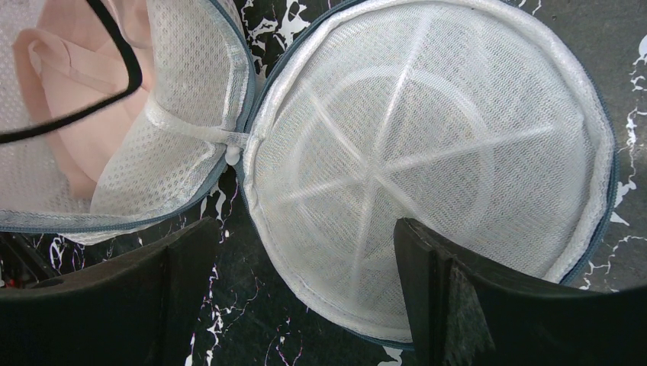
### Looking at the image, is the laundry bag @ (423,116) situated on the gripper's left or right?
right

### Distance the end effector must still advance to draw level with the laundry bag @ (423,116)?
3.4 cm

